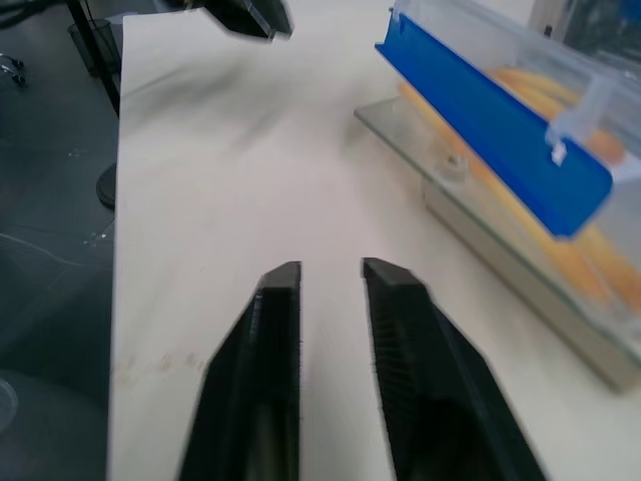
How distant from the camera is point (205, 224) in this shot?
8.80 inches

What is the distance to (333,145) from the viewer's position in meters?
0.270

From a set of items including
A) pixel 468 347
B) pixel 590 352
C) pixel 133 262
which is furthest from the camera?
pixel 133 262

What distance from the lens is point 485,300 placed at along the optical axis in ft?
0.566

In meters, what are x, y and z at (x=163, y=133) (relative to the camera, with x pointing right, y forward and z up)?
(-0.113, 0.295, 0.079)

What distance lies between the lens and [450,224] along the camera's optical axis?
0.679 feet

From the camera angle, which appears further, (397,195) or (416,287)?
(397,195)

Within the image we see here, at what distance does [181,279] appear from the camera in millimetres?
197

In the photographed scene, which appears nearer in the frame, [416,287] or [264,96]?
[416,287]

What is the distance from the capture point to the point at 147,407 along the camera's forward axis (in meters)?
0.151

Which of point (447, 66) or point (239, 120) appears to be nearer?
point (447, 66)

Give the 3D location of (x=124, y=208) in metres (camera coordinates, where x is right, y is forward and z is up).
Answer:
(-0.113, 0.235, 0.018)

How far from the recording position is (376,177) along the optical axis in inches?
9.47

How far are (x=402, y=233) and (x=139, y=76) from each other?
312 mm

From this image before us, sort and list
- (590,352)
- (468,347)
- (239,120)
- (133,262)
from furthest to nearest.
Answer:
(239,120) > (133,262) > (590,352) > (468,347)

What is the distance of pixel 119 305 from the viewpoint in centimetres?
18.6

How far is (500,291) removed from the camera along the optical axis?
0.574ft

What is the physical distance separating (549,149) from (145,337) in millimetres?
173

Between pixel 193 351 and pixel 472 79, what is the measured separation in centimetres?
16.1

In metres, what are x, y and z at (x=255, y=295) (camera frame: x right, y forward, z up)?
(-0.011, 0.076, -0.011)

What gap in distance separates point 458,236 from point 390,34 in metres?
0.111

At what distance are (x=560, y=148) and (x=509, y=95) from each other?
30 millimetres

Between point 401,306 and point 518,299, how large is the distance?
0.123 meters
